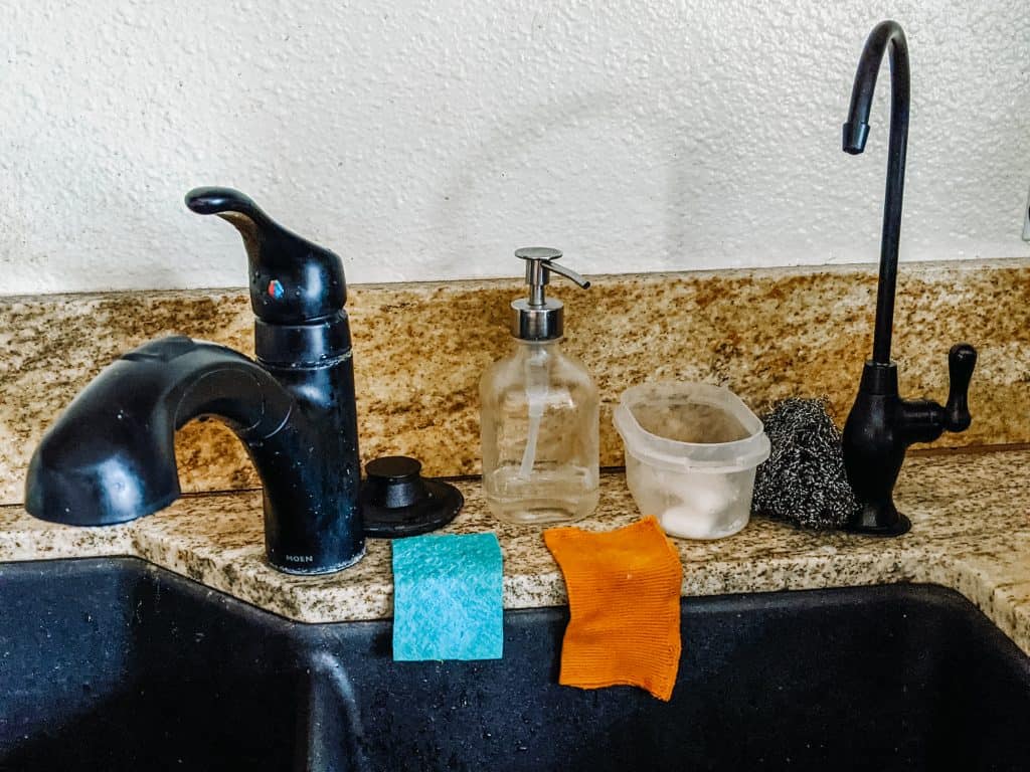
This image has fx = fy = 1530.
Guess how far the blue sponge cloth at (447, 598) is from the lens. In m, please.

~0.885 metres

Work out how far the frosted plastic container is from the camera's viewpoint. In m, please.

~0.921 metres

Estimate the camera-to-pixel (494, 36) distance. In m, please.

~0.947 metres

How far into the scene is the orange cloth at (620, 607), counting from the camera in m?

~0.895 metres

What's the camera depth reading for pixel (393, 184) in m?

~0.967 metres

